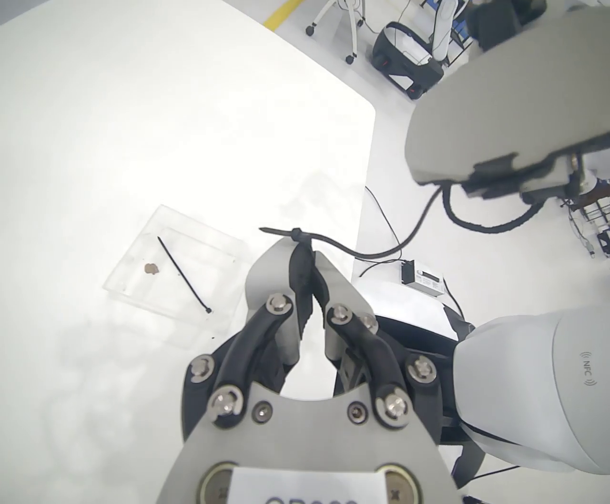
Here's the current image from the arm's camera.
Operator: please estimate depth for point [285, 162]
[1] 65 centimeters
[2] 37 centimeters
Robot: 2
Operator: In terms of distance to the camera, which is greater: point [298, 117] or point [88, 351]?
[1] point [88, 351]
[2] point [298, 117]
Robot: 2
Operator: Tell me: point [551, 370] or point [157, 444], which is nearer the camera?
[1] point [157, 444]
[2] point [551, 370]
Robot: 1
